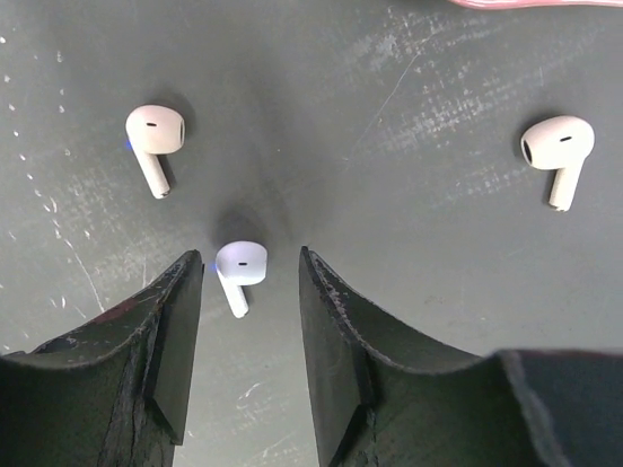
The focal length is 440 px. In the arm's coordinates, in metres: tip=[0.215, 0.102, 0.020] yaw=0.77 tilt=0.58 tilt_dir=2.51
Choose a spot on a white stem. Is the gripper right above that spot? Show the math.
White stem: pixel (567, 178)
Spot straight below the gripper: (250, 259)
Gap right in the image ≈ 0.099 m
Gap up in the image ≈ 0.029 m
Image right, in the arm's axes = (cos(yaw), sin(yaw)) = (cos(0.77), sin(0.77)) = (0.718, 0.696)
Image up, in the arm's axes = (-sin(yaw), cos(yaw)) = (-0.696, 0.718)
Move = gap right × image right + gap up × image up = 0.099 × (0.718, 0.696) + 0.029 × (-0.696, 0.718) = (0.051, 0.090) m
New position = tip + move = (0.215, 0.102) + (0.051, 0.090) = (0.266, 0.192) m
Distance to move = √(0.051² + 0.090²) = 0.103 m
Lined up (within 0.02 m)? 0.103 ≥ 0.02, so no
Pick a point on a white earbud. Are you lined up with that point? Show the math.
White earbud: pixel (155, 128)
Spot straight below the gripper: (250, 259)
Gap right in the image ≈ -0.028 m
Gap up in the image ≈ 0.044 m
Image right, in the arm's axes = (cos(yaw), sin(yaw)) = (cos(0.77), sin(0.77)) = (0.718, 0.696)
Image up, in the arm's axes = (-sin(yaw), cos(yaw)) = (-0.696, 0.718)
Move = gap right × image right + gap up × image up = -0.028 × (0.718, 0.696) + 0.044 × (-0.696, 0.718) = (-0.051, 0.012) m
New position = tip + move = (0.215, 0.102) + (-0.051, 0.012) = (0.164, 0.114) m
Distance to move = √((-0.051)² + 0.012²) = 0.052 m
Lined up (within 0.02 m)? 0.052 ≥ 0.02, so no
